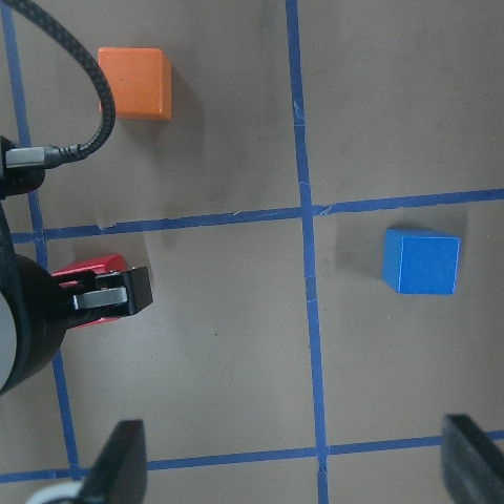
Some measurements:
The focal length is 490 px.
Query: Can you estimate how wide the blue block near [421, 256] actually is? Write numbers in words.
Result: Six centimetres.
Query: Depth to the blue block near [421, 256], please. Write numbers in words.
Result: Forty centimetres.
